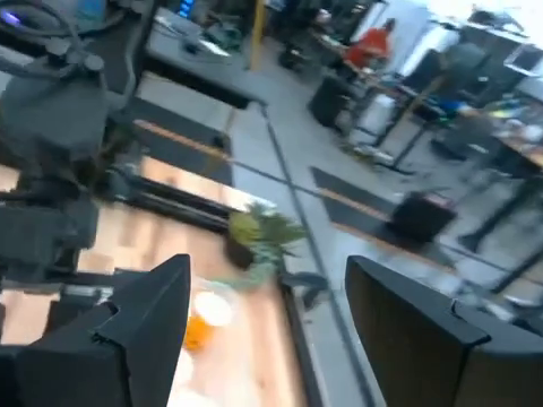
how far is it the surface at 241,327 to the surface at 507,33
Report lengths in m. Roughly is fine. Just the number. 5.62
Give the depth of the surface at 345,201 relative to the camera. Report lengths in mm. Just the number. 3332
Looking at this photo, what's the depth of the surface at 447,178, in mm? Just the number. 5180
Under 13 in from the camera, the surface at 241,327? No.
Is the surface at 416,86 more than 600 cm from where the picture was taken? No.
